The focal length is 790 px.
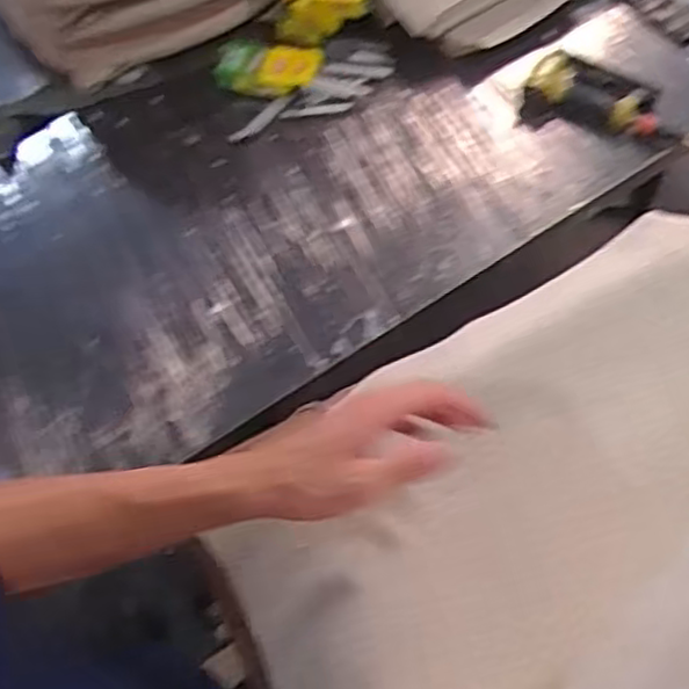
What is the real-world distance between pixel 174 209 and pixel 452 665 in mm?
785

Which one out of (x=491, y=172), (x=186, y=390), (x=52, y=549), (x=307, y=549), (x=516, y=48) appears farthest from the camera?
(x=516, y=48)

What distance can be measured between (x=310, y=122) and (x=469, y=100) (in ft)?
0.856

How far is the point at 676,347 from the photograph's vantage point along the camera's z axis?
70.0 centimetres

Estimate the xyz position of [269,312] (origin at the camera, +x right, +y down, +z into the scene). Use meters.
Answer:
(-0.099, -0.045, 1.087)

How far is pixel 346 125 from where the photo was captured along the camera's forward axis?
1.227 metres

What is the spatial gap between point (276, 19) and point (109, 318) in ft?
1.919

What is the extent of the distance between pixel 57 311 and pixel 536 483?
29.22 inches

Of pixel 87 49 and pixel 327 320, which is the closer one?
pixel 327 320

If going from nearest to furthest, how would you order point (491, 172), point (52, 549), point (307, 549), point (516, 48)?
point (52, 549) → point (307, 549) → point (491, 172) → point (516, 48)

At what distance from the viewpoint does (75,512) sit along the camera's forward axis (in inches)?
20.15

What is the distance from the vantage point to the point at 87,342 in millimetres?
1098

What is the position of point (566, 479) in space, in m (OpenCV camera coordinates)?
(0.188, 0.113, 0.670)

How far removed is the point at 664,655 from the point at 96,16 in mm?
1138

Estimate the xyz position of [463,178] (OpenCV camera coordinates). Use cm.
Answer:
(17.6, -24.8, 115.2)

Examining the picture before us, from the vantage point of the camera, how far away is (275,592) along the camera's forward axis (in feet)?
2.115

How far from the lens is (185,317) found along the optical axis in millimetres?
1106

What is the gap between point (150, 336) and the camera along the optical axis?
3.559ft

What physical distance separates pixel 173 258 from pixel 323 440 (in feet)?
2.237

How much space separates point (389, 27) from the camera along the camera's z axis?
1.317m

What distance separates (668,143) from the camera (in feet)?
3.734

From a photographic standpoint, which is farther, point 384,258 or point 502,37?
point 502,37

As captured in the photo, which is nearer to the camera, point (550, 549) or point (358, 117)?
point (550, 549)
